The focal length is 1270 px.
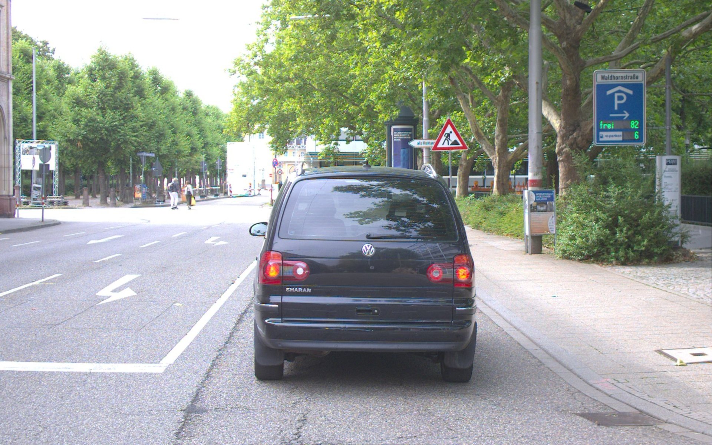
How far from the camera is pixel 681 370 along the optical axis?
35.9ft

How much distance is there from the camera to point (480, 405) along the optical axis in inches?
371

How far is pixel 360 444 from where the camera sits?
804 centimetres

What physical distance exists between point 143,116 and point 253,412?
72.4m

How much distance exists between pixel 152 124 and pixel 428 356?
71483mm

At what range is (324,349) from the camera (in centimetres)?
907

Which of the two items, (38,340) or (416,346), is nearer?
(416,346)

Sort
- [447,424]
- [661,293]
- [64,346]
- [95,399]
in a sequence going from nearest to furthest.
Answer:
[447,424] < [95,399] < [64,346] < [661,293]

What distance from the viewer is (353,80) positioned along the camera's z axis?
60985 mm

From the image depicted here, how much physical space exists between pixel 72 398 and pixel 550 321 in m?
6.95

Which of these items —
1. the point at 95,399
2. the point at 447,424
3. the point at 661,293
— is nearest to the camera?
the point at 447,424

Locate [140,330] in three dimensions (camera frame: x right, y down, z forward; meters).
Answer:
(-2.28, 1.20, 13.61)

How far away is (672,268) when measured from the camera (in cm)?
2204

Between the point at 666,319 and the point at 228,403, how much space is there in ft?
22.6

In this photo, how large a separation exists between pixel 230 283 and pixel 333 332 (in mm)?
10566

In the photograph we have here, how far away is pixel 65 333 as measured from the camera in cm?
1326

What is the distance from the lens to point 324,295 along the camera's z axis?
29.9ft

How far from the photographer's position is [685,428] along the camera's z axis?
868 centimetres

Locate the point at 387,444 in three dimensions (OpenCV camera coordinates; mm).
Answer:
(215, 1428, 8066)

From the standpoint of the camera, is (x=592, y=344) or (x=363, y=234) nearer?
(x=363, y=234)

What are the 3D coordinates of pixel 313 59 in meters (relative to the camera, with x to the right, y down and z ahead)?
(-1.85, -7.31, 59.16)

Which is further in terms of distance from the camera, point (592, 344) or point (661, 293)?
point (661, 293)

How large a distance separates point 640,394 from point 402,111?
43767 mm
